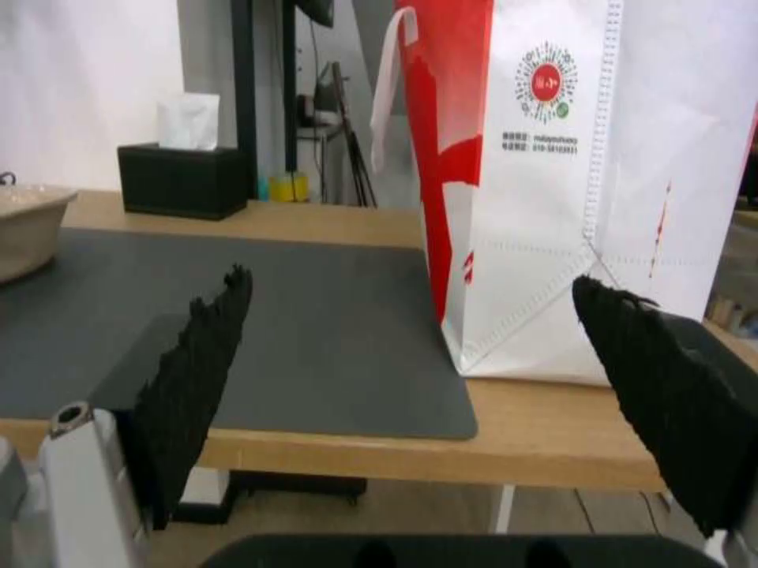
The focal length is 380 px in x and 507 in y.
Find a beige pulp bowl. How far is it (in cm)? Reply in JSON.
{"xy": [23, 225], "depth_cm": 45.5}
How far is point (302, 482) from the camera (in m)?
1.278
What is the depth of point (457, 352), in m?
0.363
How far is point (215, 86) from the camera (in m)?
0.989
